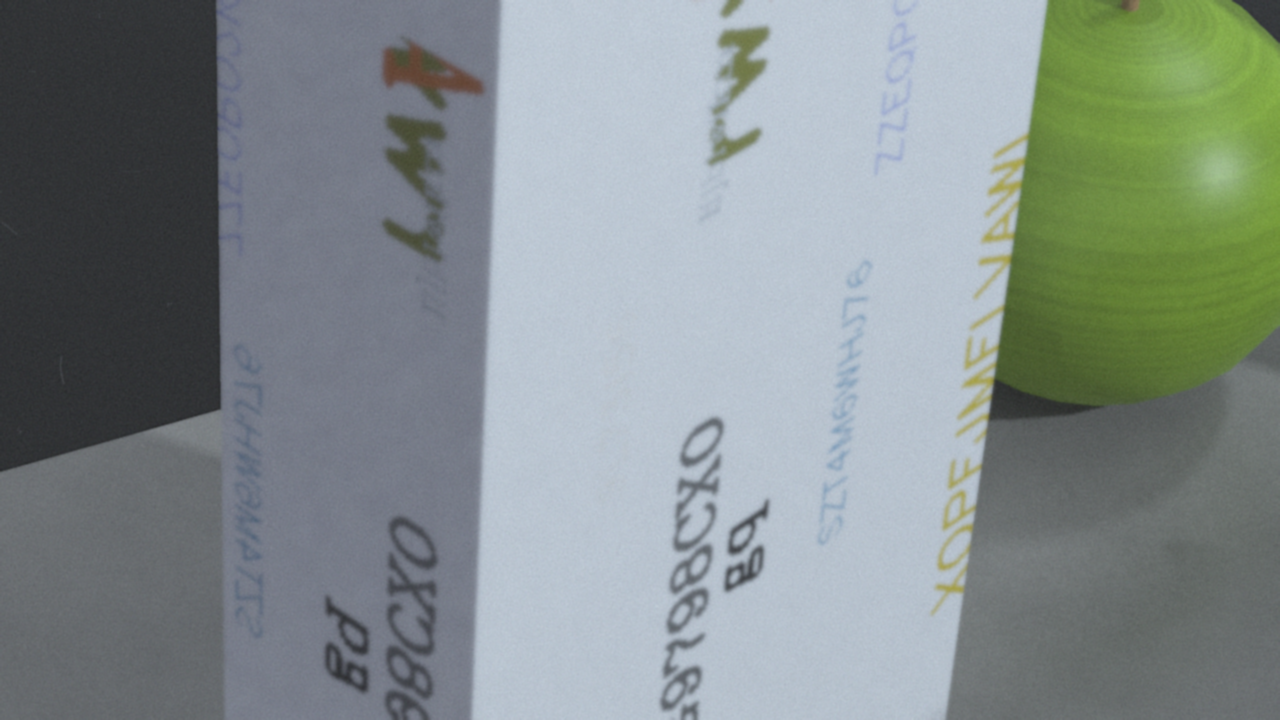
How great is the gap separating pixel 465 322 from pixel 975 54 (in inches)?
3.08

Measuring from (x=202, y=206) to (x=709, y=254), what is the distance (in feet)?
4.370

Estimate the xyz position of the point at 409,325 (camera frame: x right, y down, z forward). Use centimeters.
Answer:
(-2.3, -0.4, 38.9)

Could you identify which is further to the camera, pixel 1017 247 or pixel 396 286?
pixel 1017 247

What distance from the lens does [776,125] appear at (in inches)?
15.88

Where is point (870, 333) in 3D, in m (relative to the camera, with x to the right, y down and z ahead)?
(0.027, -0.003, 0.439)

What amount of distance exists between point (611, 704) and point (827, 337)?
0.048 metres

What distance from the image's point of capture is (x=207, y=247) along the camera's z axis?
169.5 centimetres

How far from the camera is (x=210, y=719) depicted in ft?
1.663

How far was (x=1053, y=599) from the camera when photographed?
0.537m

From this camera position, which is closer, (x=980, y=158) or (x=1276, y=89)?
(x=980, y=158)

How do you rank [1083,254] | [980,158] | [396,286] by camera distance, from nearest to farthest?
1. [396,286]
2. [980,158]
3. [1083,254]

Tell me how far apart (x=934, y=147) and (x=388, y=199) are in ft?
0.251

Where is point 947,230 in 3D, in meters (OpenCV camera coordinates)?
(0.036, -0.015, 0.442)

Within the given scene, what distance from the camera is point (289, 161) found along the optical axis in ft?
1.283

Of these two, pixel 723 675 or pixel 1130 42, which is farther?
pixel 1130 42

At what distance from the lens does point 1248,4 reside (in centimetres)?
191.3

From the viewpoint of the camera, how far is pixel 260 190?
39.7cm

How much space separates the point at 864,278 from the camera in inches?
17.02

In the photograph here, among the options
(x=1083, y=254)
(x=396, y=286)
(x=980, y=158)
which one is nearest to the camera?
(x=396, y=286)

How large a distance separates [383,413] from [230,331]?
0.93 inches

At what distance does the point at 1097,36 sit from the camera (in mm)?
542

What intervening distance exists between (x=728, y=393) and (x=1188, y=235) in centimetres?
13.4
